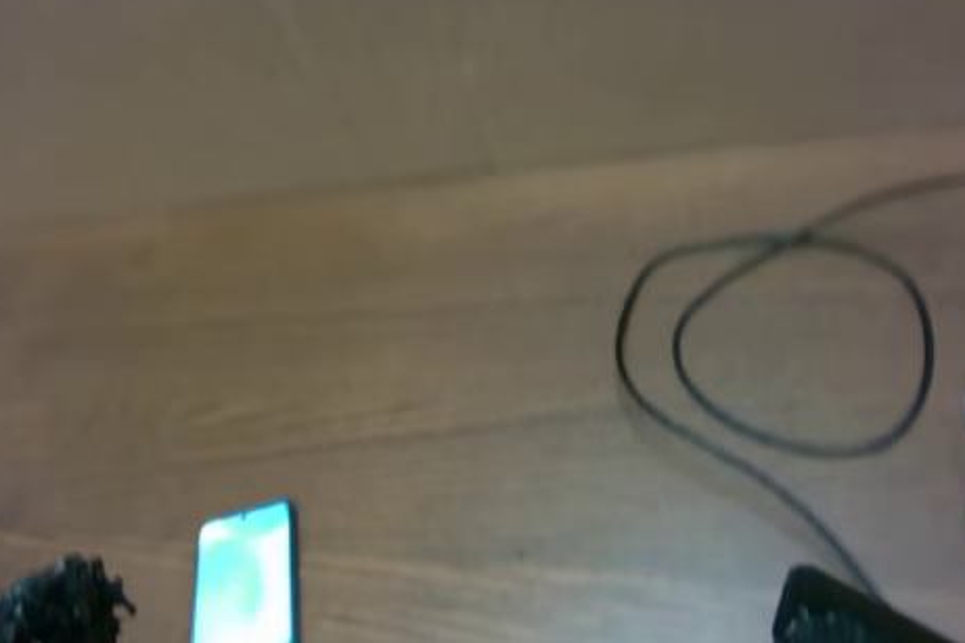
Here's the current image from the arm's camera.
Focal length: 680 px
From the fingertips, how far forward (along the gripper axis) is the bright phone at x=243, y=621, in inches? 10.2 in.
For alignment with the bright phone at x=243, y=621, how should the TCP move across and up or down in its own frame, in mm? 138 mm to the left, then 277 mm down.
